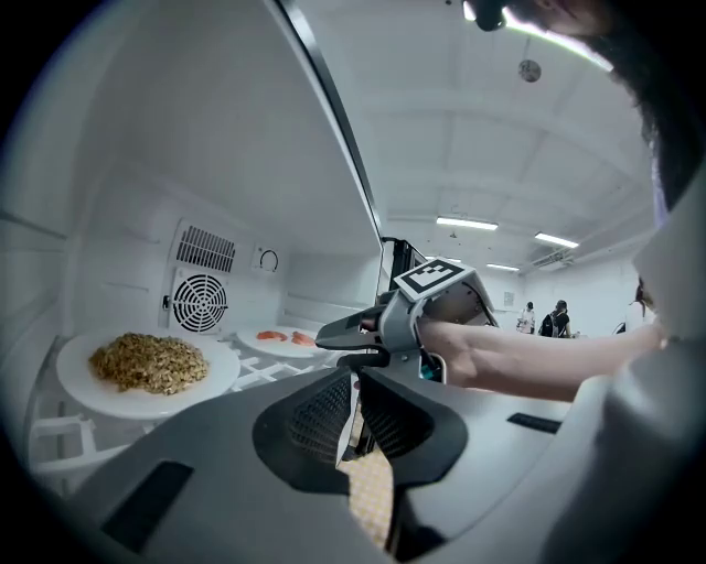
Quick one: depth of the spot at (399, 258) (metres)? Number only.
=> 0.3
How far away does the spot at (274, 256) sit from the point where this was shot (metres)? Number only.
=> 0.3
distance camera the spot at (419, 217)
Give it in metres. Number only.
=> 4.1
Work out whether the spot at (316, 401) or the shelf located at (266, 373) is the more distant one.
=> shelf located at (266, 373)
Could you estimate how far the spot at (473, 247) is from the camera (metres)? Number only.
=> 4.6
please estimate depth for the spot at (490, 242)
Give it in metres. Number only.
=> 4.2
